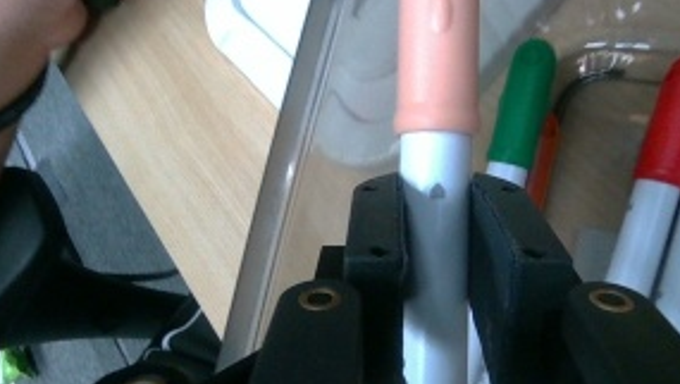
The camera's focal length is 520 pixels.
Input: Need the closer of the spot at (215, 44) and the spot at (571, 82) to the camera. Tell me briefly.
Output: the spot at (571, 82)
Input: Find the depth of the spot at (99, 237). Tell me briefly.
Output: It's 132.6 cm away.
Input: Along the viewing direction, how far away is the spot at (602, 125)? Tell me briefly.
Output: I'd say 19.6 cm.
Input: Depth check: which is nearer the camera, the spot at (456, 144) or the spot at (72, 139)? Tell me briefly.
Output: The spot at (456, 144) is nearer the lens.
